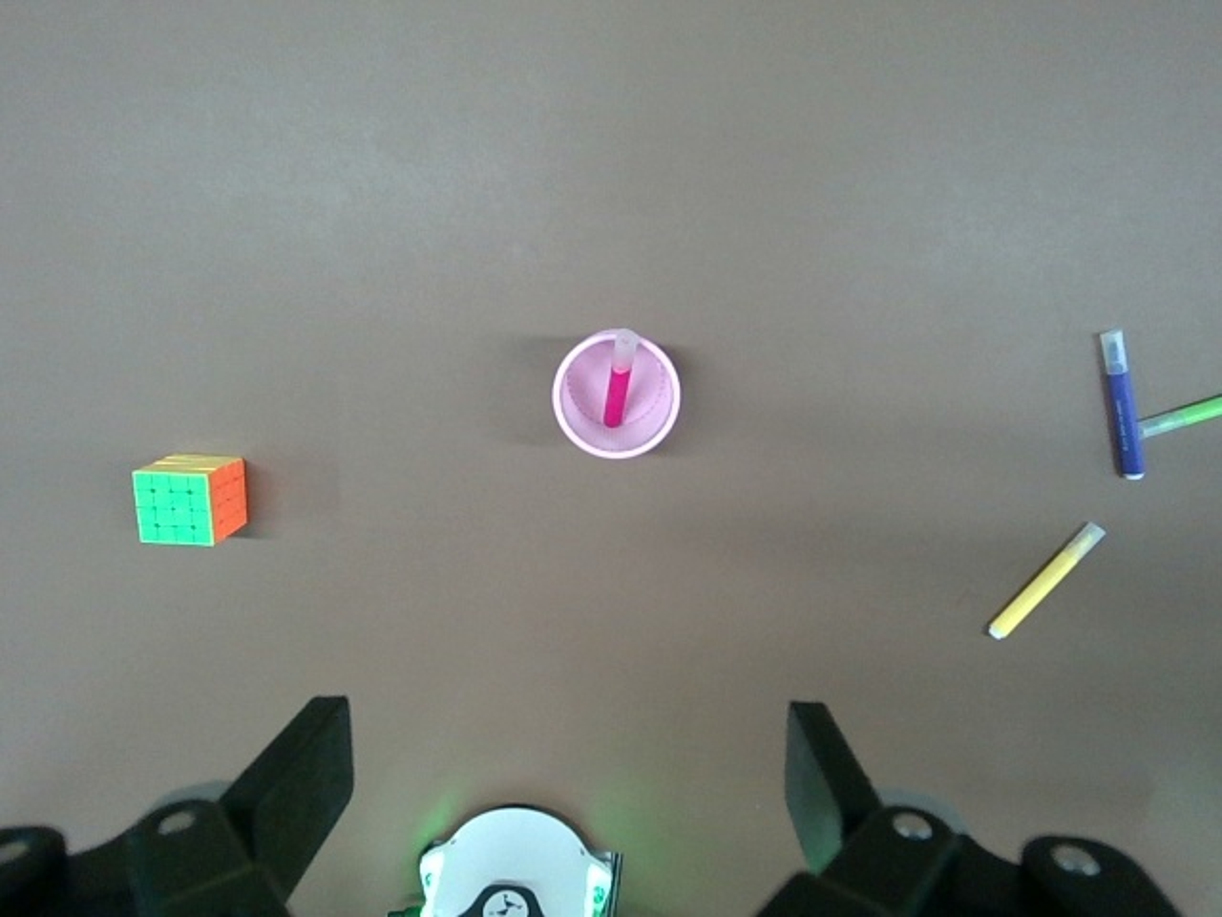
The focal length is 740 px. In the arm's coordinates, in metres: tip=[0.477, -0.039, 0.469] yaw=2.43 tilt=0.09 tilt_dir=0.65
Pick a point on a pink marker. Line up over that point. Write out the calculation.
Pink marker: at (625, 339)
Where the gripper would land: (614, 444)
Error right in the image ≈ 0.012 m
Error up in the image ≈ 0.088 m
Image right, in the arm's axes = (cos(yaw), sin(yaw)) = (cos(2.43), sin(2.43)) = (-0.757, 0.653)
Image up, in the arm's axes = (-sin(yaw), cos(yaw)) = (-0.653, -0.757)
Move = error right × image right + error up × image up = 0.012 × (-0.757, 0.653) + 0.088 × (-0.653, -0.757) = (-0.067, -0.059) m
Goal = tip + move = (0.477, -0.039) + (-0.067, -0.059) = (0.410, -0.098) m
Length of the move = √((-0.067)² + (-0.059)²) = 0.089 m
Already lined up (within 0.02 m)? 0.089 ≥ 0.02, so no
